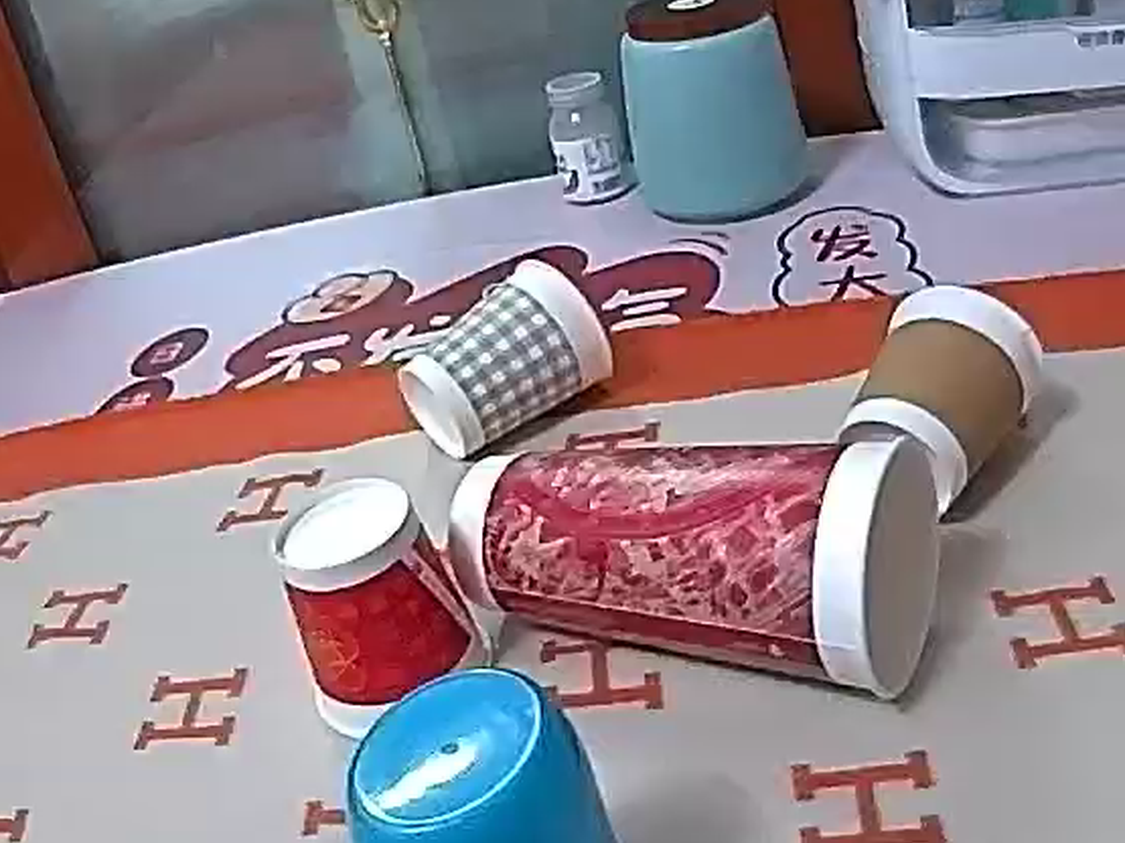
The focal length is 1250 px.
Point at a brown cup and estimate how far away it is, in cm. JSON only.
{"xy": [959, 371], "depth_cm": 48.0}
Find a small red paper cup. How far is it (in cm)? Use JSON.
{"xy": [801, 562], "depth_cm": 39.0}
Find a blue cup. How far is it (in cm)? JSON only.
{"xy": [475, 819], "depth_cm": 29.5}
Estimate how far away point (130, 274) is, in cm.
96.7
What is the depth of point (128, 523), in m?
0.637
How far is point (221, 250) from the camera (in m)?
0.954
